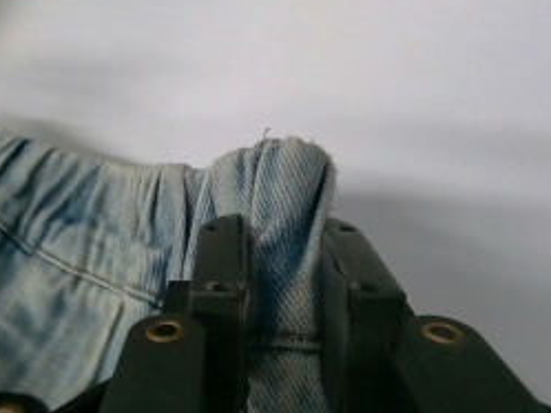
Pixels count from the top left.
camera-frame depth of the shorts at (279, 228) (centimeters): 10.6
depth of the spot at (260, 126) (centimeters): 21.8
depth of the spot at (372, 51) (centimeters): 21.3
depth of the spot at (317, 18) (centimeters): 23.9
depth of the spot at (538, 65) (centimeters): 17.8
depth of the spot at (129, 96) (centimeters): 27.4
